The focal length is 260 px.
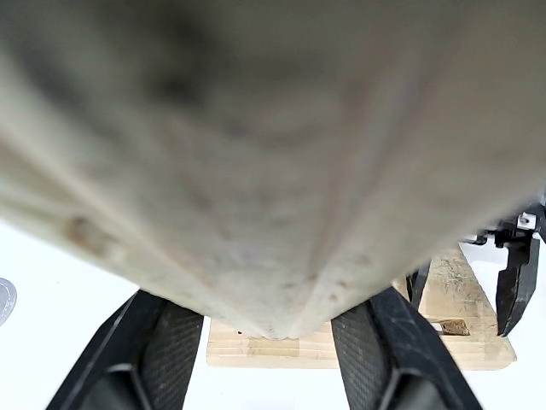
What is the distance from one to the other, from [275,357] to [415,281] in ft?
0.414

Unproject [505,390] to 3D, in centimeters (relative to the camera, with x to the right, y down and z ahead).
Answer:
(19.7, 14.2, 21.5)

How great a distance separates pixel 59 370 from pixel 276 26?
25.4 centimetres

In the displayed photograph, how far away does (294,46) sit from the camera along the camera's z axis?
3.2cm

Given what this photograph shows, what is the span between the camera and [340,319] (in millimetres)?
77

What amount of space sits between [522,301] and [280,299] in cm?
21.5

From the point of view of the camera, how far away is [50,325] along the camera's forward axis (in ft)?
0.664

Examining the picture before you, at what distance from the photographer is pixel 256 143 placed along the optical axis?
0.125ft

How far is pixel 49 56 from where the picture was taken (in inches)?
1.32

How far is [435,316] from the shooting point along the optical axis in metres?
0.208

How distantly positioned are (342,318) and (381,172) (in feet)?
0.164

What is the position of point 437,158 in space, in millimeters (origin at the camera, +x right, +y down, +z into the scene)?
(25, -10, 40)

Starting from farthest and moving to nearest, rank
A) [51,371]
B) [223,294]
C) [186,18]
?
[51,371] → [223,294] → [186,18]

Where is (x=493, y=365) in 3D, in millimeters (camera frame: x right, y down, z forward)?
(166, 106, 193)

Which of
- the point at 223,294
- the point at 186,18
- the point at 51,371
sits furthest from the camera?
the point at 51,371

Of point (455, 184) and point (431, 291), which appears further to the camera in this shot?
point (431, 291)

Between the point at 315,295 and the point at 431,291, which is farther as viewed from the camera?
the point at 431,291

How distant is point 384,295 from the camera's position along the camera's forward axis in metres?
0.066

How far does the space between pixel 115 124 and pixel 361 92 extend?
3.5cm

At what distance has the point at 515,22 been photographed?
0.101ft

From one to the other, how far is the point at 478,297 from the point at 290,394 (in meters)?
0.171

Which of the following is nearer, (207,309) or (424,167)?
(424,167)

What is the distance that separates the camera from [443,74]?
0.033m
